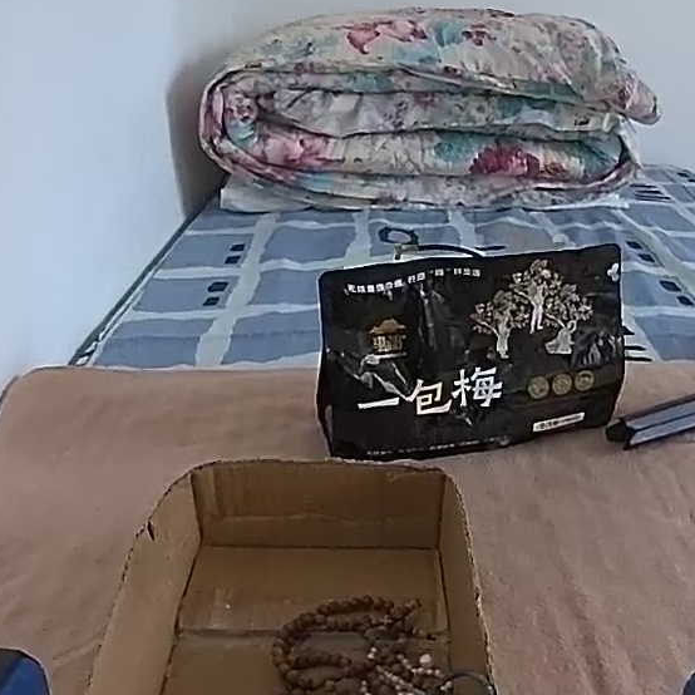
Which direction, right or left, gets the black snack bag @ x=474, y=374 over to the shallow cardboard box @ x=129, y=606?
Answer:
left
Quick one: the black snack bag @ x=474, y=374 wider than 20 cm? Reply YES or NO.
Answer:
NO
Looking at the frame, which way is the black snack bag @ x=474, y=374 from the shallow cardboard box @ x=129, y=606, up or down?
Answer:
up
From the camera's point of view, does the black snack bag @ x=474, y=374 need to move closer or farther to get to the shallow cardboard box @ x=129, y=606?
Answer:
closer
